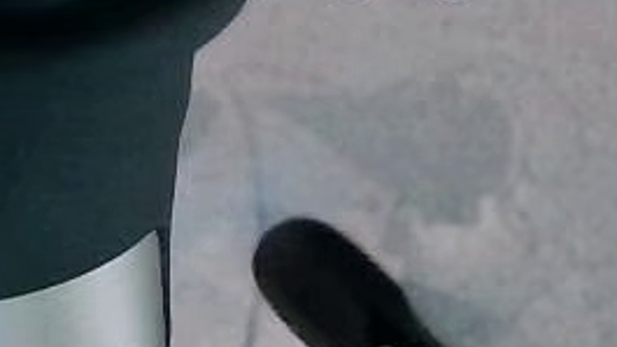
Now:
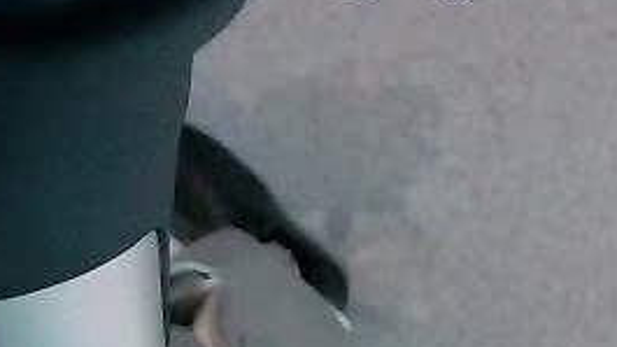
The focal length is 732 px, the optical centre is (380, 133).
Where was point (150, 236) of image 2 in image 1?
on the gripper
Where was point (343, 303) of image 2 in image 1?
out of view
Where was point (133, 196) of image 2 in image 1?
on the gripper
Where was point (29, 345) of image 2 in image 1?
on the gripper
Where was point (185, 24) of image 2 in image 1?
on the gripper
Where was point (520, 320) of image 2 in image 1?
out of view
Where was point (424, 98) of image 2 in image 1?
[580, 205]
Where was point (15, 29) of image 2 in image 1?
on the gripper
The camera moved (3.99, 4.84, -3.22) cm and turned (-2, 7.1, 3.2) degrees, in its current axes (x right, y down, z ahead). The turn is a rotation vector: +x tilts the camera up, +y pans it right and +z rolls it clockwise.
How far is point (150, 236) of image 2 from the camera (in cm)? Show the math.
In image 1: it moves with the camera, so can't triangulate
Depth by eye ≈ 8.8 cm
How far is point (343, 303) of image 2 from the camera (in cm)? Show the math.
In image 1: out of view, so can't triangulate
Depth by eye ≈ 50.6 cm
